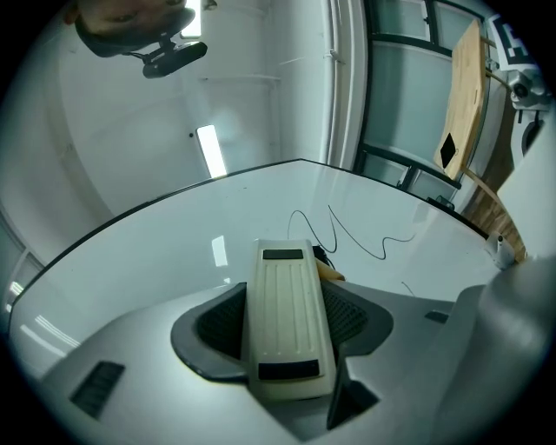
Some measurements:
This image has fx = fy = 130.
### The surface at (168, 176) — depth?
1459 millimeters

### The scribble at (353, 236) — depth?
163 millimeters

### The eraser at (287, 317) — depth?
62 millimeters

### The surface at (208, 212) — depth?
197 millimeters

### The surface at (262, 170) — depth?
392 millimeters

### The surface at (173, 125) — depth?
1161 millimeters

